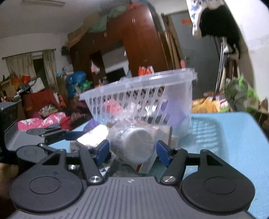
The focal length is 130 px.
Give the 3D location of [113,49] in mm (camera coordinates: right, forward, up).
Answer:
(-512, 3033, 1688)

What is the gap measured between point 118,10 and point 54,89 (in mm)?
2845

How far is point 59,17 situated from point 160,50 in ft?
9.93

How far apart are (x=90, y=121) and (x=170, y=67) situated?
2415mm

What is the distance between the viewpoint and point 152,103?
0.23 m

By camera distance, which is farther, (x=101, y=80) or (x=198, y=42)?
(x=101, y=80)

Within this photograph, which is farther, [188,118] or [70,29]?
[70,29]

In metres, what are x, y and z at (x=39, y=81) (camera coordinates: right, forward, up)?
(-2.465, 2.557, 0.831)

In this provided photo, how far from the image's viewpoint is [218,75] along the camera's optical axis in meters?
1.46

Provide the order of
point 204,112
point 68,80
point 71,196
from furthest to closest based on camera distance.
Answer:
point 68,80 > point 204,112 > point 71,196

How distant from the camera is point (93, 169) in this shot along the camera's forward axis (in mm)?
66

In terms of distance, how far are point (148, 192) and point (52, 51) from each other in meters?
4.48

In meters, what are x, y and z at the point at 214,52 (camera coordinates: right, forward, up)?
(1.647, 1.923, 1.214)

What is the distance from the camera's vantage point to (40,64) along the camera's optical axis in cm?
283.2

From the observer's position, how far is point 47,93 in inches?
107.48

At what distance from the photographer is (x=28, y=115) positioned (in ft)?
7.35

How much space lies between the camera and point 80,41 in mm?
2928

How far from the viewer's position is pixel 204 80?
87.32 inches

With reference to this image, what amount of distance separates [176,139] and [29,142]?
0.765 ft

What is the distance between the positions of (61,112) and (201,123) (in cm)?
207.8

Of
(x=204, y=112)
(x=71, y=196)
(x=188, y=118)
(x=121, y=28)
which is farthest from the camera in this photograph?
(x=121, y=28)

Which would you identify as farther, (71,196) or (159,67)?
(159,67)

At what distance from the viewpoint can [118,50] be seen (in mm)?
3040
